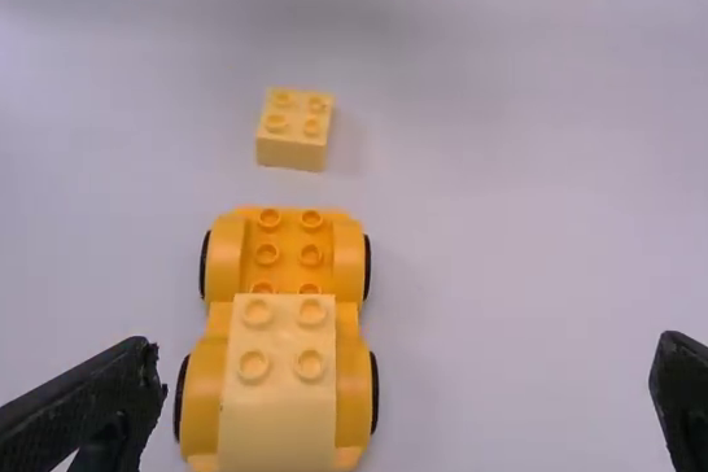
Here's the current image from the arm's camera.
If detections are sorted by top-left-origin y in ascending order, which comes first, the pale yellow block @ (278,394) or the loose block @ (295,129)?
the loose block
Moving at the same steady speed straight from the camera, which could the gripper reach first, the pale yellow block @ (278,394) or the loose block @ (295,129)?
the pale yellow block
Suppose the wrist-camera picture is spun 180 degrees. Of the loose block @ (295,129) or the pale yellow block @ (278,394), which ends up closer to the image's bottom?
the loose block
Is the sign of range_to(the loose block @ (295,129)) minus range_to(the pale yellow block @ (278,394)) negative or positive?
positive
